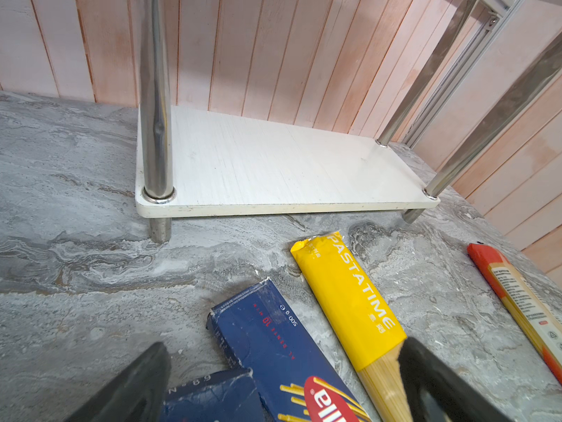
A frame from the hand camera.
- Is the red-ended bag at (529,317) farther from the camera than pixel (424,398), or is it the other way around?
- the red-ended bag at (529,317)
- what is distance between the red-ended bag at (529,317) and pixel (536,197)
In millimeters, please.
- 382 mm
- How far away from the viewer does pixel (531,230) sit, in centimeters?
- 60.4 cm
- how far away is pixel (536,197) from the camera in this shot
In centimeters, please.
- 59.5 cm
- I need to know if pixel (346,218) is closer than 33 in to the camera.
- yep
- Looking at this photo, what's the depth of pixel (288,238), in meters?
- 0.346 m
